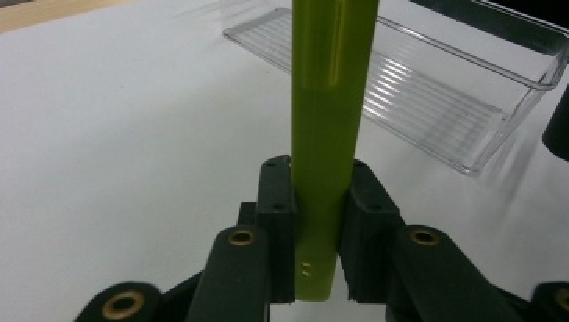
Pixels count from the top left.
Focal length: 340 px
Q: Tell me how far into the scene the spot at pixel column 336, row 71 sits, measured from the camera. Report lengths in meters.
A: 0.069
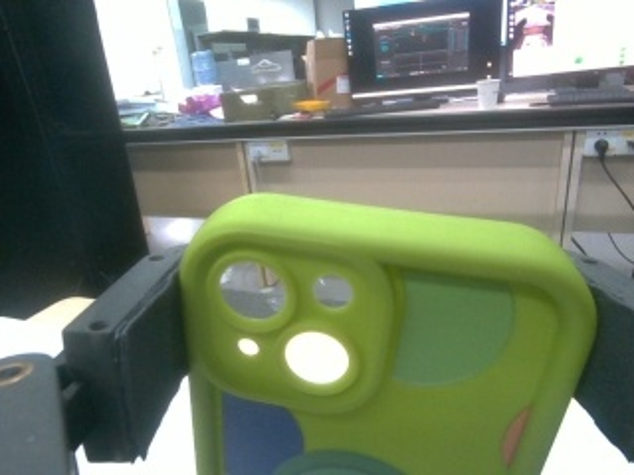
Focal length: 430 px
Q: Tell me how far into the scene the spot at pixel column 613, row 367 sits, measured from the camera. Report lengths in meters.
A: 0.076
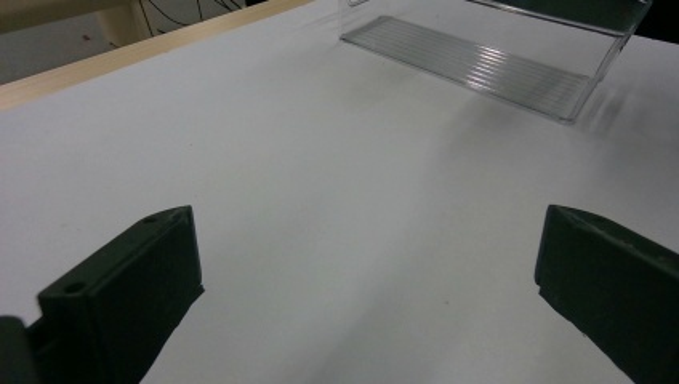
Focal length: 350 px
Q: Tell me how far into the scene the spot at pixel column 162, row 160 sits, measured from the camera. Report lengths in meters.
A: 0.248
